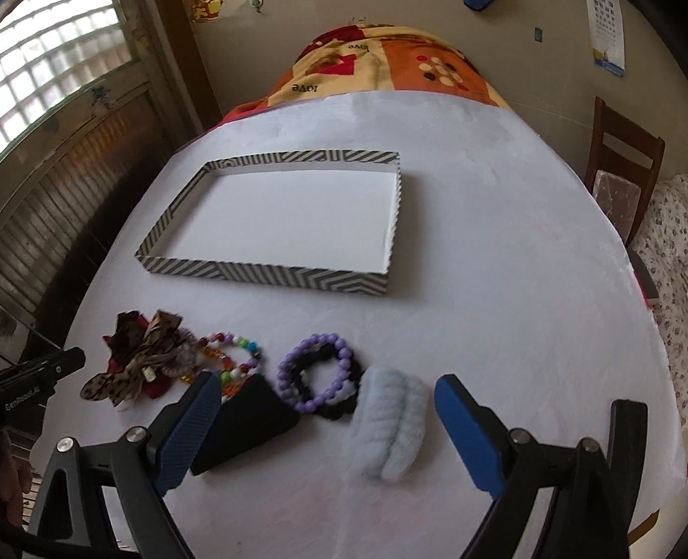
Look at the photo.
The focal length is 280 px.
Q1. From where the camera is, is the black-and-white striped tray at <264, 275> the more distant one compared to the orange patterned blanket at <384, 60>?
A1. no

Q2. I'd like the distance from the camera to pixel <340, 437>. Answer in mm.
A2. 200

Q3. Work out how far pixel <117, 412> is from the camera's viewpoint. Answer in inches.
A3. 8.3

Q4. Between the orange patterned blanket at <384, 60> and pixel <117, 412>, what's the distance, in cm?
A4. 82.0

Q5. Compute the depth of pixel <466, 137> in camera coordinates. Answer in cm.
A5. 43.0

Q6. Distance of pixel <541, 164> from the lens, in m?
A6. 0.399

